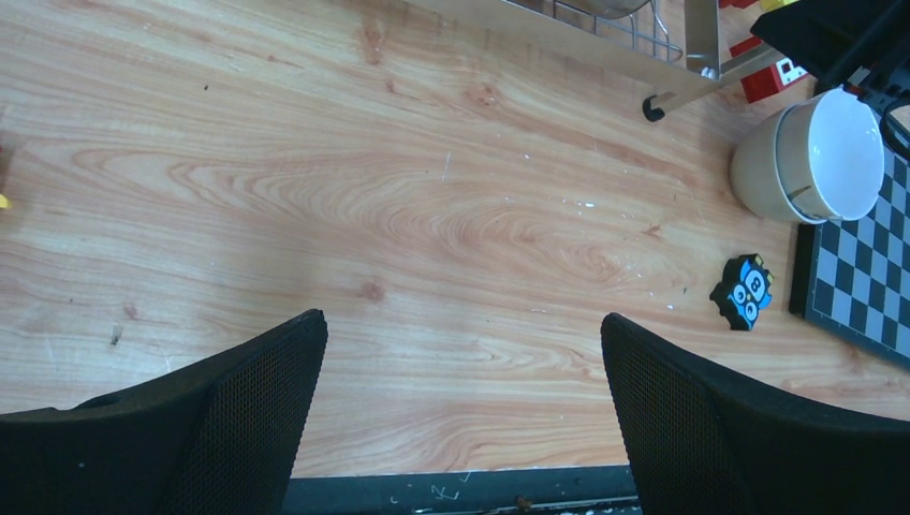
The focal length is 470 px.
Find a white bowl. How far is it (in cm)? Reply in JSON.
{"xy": [757, 185], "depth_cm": 43.3}
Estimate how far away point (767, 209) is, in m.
0.440
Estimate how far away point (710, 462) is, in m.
0.082
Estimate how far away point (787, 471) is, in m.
0.063
